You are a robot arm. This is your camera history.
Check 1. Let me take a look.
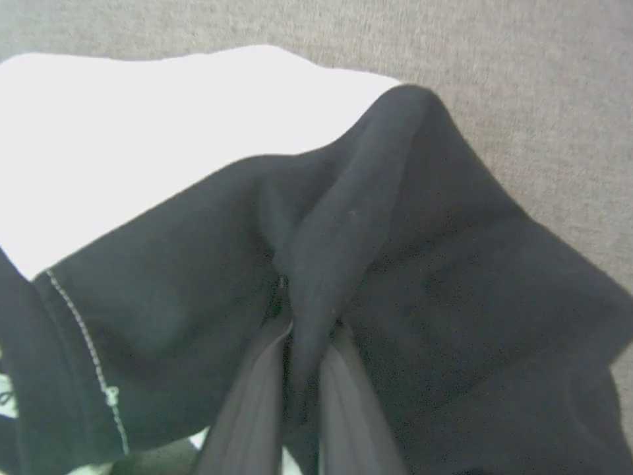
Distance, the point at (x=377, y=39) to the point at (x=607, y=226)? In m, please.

The direct distance between the point at (x=377, y=39) and the point at (x=607, y=226) works out to 0.147 meters.

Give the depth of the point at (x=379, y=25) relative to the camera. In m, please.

The range from the camera to the point at (x=379, y=25) is 0.176 meters.

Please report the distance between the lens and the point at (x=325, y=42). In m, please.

The range from the camera to the point at (x=325, y=42) is 0.174 meters.

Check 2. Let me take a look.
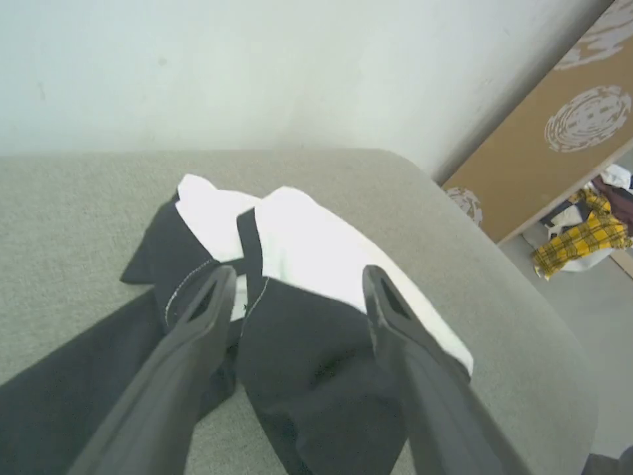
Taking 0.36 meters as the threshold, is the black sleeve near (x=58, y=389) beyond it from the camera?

no

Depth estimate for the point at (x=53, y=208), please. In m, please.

The point at (x=53, y=208) appears at a camera distance of 0.235 meters.

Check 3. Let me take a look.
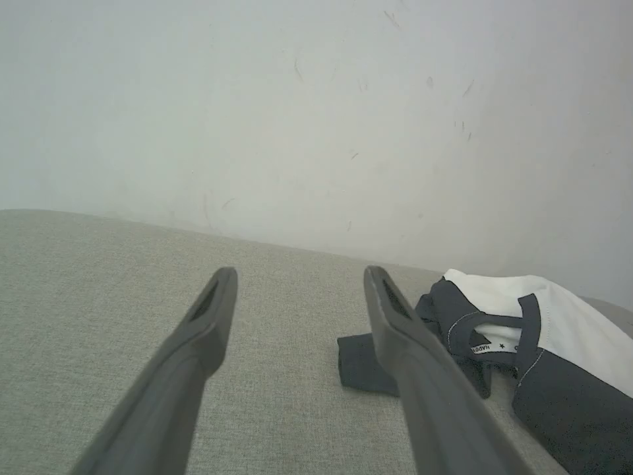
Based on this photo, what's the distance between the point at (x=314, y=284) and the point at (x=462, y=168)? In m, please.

The estimated distance from the point at (x=462, y=168) to the point at (x=314, y=284) is 0.361 meters.

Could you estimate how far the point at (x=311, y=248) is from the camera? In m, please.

Looking through the camera, the point at (x=311, y=248) is about 0.627 meters away.

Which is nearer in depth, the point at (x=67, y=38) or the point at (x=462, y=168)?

Checking the point at (x=67, y=38) against the point at (x=462, y=168), the one with less depth is the point at (x=67, y=38).

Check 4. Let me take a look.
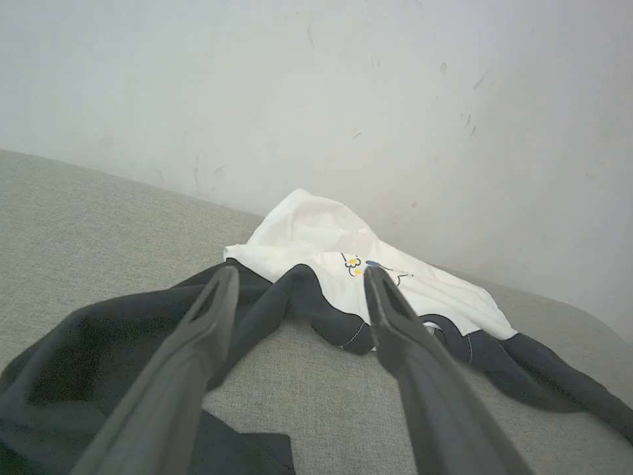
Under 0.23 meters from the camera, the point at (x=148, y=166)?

no

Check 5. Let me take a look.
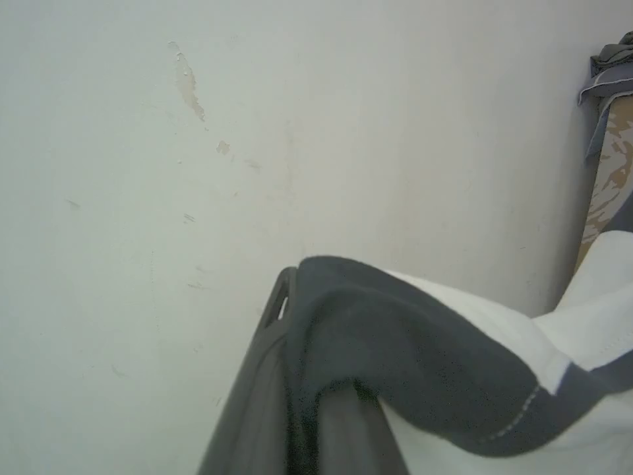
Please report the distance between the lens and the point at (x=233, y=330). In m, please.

The point at (x=233, y=330) is at a depth of 0.470 meters.

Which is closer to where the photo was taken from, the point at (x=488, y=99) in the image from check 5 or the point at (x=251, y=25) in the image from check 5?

Checking the point at (x=488, y=99) in the image from check 5 against the point at (x=251, y=25) in the image from check 5, the one with less depth is the point at (x=251, y=25) in the image from check 5.

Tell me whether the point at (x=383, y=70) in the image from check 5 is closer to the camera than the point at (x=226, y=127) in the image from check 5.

no

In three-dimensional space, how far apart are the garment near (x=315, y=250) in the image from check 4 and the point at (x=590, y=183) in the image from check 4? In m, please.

distance from the garment near (x=315, y=250) in the image from check 4 to the point at (x=590, y=183) in the image from check 4 is roughly 0.583 meters

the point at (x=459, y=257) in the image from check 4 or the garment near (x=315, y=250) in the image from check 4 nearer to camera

Out of the point at (x=459, y=257) in the image from check 4 and the garment near (x=315, y=250) in the image from check 4, closest to the camera is the garment near (x=315, y=250) in the image from check 4.

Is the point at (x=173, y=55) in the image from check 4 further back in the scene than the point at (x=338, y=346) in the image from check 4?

yes

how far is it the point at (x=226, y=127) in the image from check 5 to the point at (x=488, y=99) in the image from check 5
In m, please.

distance from the point at (x=226, y=127) in the image from check 5 to the point at (x=488, y=99) in the image from check 5 is roughly 0.511 meters

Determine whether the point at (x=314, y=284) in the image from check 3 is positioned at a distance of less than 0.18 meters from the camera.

no

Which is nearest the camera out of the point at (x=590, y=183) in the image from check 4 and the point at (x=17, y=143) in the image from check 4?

Depth-wise, of the point at (x=590, y=183) in the image from check 4 and the point at (x=17, y=143) in the image from check 4, the nearer is the point at (x=17, y=143) in the image from check 4.

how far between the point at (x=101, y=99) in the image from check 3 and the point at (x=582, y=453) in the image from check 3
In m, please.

The distance from the point at (x=101, y=99) in the image from check 3 to the point at (x=582, y=453) in the image from check 3 is 0.681 meters.

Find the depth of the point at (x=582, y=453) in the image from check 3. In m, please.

The z-distance from the camera to the point at (x=582, y=453) in the image from check 3 is 0.231 meters.

